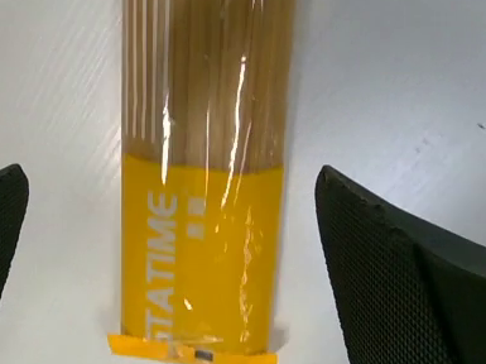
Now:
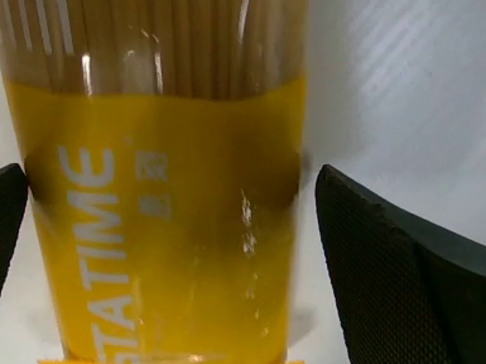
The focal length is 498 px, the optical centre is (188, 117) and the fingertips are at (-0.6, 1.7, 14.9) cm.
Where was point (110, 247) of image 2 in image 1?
[166, 254]
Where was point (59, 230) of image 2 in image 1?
[138, 241]
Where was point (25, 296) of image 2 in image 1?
[98, 296]
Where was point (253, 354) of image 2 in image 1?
[245, 342]
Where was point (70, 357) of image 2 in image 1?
[126, 334]
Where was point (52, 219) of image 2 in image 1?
[135, 234]
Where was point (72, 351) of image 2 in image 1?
[128, 330]
